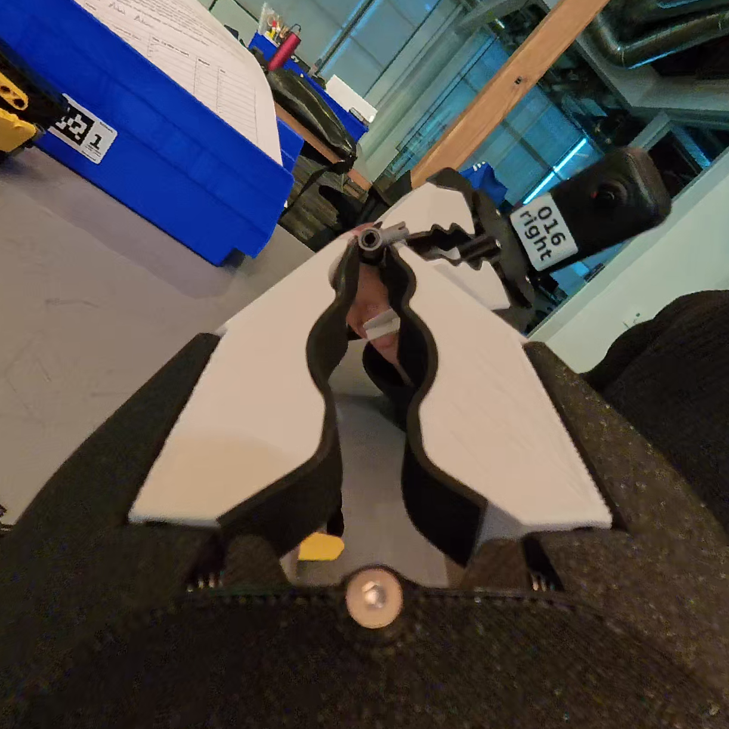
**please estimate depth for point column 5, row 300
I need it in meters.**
The depth is 0.229 meters.

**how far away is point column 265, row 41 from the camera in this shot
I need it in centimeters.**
Its depth is about 206.0 centimeters.

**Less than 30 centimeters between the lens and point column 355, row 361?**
no

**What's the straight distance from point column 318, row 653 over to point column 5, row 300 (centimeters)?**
Just about 24.8 centimeters.

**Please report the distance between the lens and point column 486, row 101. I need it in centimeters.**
248.7 centimeters or so.

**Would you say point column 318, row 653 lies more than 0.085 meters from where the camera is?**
no

